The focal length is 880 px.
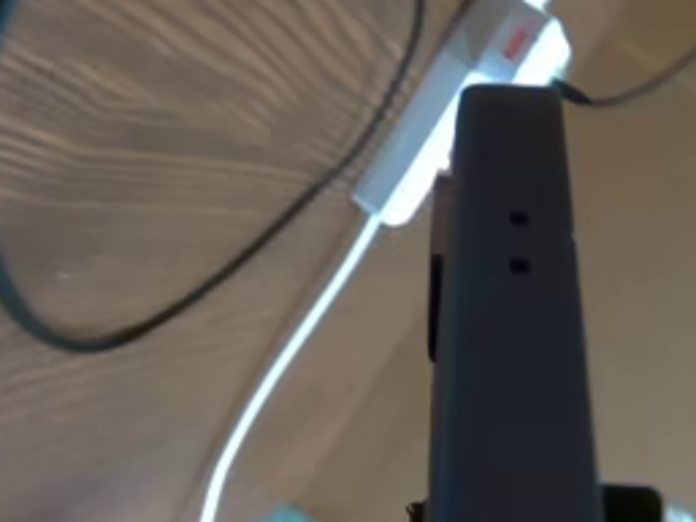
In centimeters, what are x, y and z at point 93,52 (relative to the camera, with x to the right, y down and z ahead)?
(-7.2, -6.0, 27.0)

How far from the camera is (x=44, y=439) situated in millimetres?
392

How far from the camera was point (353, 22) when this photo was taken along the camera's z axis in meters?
0.392

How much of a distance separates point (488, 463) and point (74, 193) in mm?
254

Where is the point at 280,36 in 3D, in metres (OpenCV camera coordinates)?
(-0.025, -0.087, 0.349)

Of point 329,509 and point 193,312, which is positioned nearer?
point 193,312

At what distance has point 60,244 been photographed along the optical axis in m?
0.315

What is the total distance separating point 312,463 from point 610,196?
40.5 cm

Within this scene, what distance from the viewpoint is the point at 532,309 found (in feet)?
0.280

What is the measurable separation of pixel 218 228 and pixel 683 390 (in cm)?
60.4

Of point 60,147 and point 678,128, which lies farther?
point 678,128

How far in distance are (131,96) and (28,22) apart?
0.184ft

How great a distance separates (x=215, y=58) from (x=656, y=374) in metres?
0.663

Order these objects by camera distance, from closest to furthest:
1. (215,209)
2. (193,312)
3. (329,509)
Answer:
1. (215,209)
2. (193,312)
3. (329,509)

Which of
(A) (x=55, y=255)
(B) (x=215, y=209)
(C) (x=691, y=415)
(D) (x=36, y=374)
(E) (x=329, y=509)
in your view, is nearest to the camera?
(A) (x=55, y=255)

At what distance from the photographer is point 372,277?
666mm

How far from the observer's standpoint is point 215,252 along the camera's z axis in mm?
418

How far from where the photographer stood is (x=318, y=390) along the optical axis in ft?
2.431

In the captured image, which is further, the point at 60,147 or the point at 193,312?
the point at 193,312

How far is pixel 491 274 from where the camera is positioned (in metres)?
0.089

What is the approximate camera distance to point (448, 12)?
0.476 metres

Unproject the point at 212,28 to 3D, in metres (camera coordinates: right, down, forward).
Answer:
(-0.044, -0.079, 0.309)

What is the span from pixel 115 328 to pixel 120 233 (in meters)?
0.057
